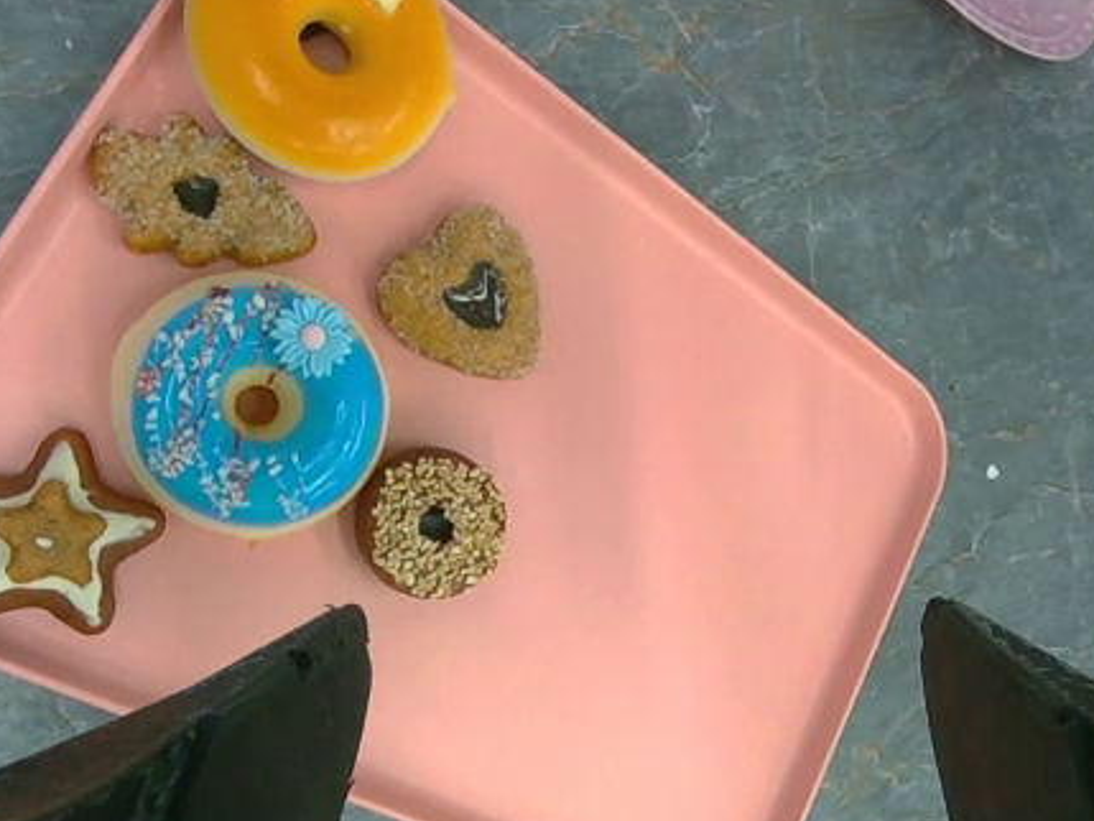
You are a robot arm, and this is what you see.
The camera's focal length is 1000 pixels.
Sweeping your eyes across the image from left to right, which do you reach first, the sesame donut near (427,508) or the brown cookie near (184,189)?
the brown cookie
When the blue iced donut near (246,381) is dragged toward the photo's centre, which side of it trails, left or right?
left
